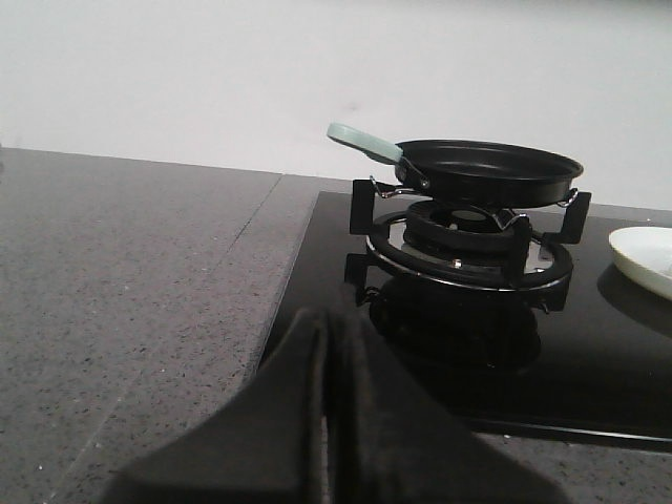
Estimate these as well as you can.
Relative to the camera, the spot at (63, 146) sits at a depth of 73.5 cm.
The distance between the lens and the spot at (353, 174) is 73.0 cm.
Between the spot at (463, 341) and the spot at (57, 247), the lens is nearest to the spot at (463, 341).
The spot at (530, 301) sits 38.0 cm from the camera.
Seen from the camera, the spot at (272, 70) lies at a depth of 68.7 cm.
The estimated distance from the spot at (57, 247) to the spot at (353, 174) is 40.8 cm.
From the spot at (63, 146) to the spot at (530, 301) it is 66.0 cm.
